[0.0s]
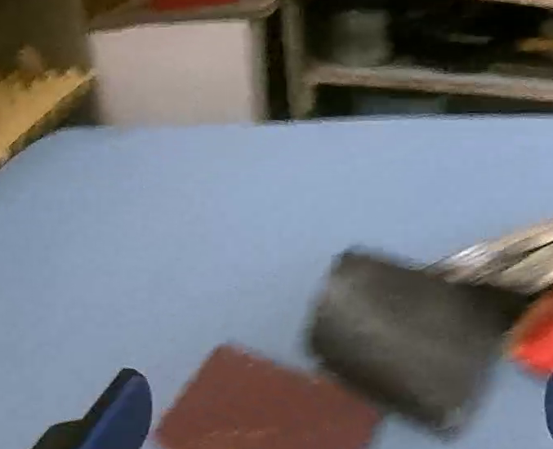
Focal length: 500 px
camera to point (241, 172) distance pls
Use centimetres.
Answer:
That's 38.0 cm.
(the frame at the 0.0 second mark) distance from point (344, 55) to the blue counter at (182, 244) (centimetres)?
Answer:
They're about 76.3 cm apart.
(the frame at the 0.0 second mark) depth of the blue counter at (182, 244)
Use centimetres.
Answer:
Its depth is about 32.1 cm.
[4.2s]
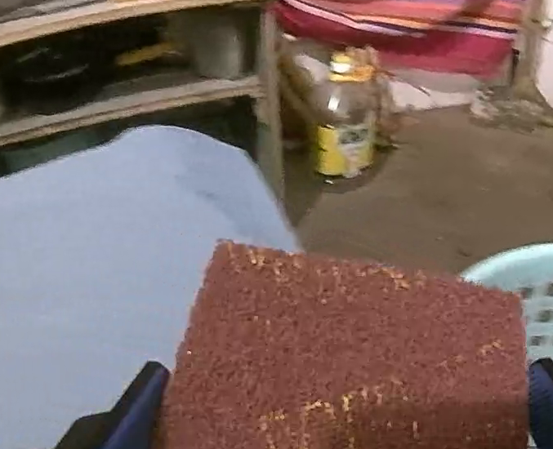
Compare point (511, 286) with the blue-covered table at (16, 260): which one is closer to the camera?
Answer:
The closer one is point (511, 286).
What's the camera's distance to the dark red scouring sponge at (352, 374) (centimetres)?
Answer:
I'd say 10.8 cm.
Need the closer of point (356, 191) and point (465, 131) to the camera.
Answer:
Point (356, 191) is nearer.
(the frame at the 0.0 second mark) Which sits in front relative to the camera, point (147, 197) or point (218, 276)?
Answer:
Point (218, 276) sits closer.
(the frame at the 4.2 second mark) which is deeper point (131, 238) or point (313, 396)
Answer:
Point (131, 238) is farther.
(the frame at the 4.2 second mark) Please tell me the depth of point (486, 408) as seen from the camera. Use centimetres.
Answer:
I'd estimate 10.0 cm.
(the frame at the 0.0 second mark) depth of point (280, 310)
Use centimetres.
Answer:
Somewhere near 26.9 cm.
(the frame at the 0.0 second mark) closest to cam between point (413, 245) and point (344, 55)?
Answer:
Point (413, 245) sits closer.
